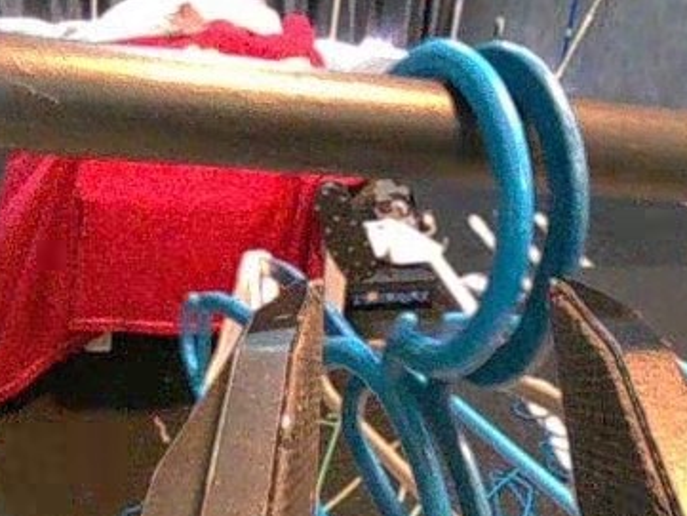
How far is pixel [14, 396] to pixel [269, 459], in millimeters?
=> About 1442 mm
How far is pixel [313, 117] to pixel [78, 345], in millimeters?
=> About 1295 mm
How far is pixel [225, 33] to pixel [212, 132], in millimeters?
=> About 1572 mm
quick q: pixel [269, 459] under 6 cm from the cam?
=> No
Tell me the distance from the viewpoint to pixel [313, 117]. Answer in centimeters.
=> About 11.1 cm
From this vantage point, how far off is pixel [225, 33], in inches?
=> About 63.0 in
